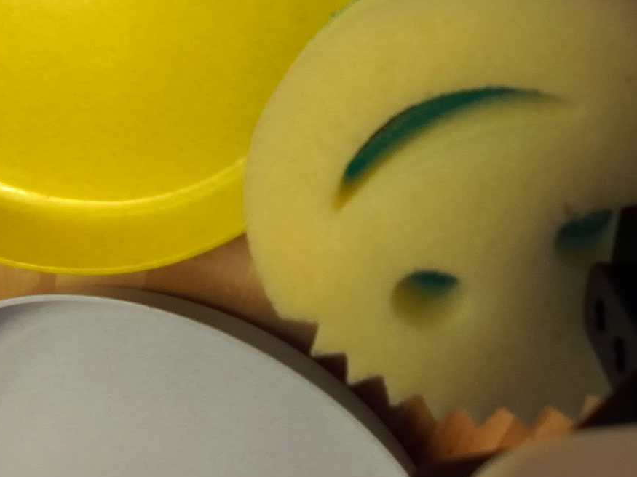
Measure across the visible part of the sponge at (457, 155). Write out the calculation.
True span ≈ 7.2 cm
Endpoints: (297, 57), (609, 248)
Span in pixels = sqrt((609 - 297)^2 + (248 - 57)^2) = 366 px
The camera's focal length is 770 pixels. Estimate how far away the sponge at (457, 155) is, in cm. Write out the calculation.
Distance from the camera = focal length * true span / span in pixels = 770 * 7.2 / 366 = 15.1 cm
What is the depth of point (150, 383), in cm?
30.3
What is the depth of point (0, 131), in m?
0.261
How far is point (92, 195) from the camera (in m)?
0.264
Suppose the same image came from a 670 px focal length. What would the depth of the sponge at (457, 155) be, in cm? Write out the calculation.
Distance from the camera = focal length * true span / span in pixels = 670 * 7.2 / 366 = 13.2 cm
